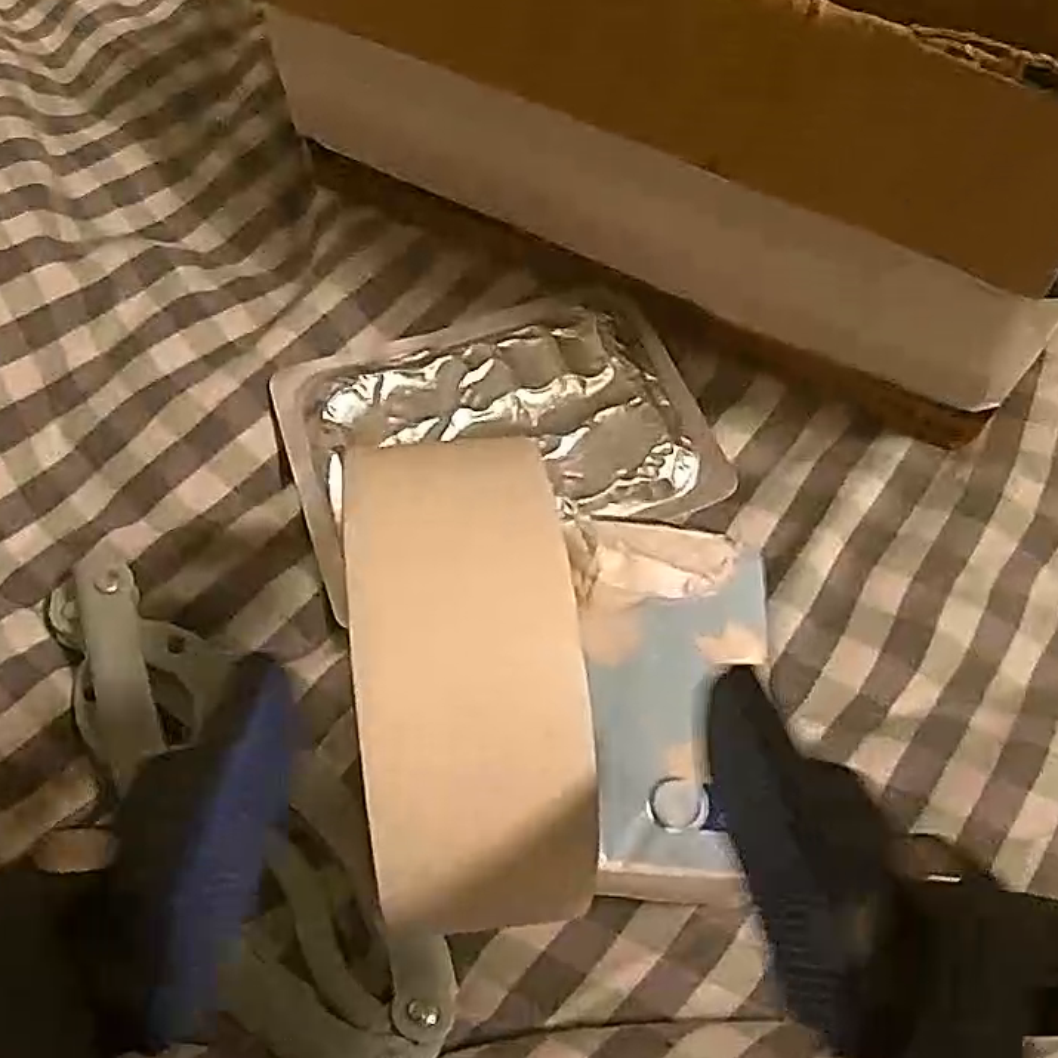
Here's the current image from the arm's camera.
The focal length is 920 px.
<question>Which is narrower in reality: the cardboard box at pixel (875,145) or the beige tape roll?</question>
<answer>beige tape roll</answer>
<question>Toward the cardboard box at pixel (875,145): must the silver foil blister pack shift left or right in the frame?</question>
<answer>right</answer>
<question>Does the cardboard box at pixel (875,145) need to move down or up in the image so that it reaches the beige tape roll?</question>
<answer>down</answer>
<question>Assuming the beige tape roll stays put, should the silver foil blister pack be carried down or up in the picture to reach it?</question>
<answer>down</answer>
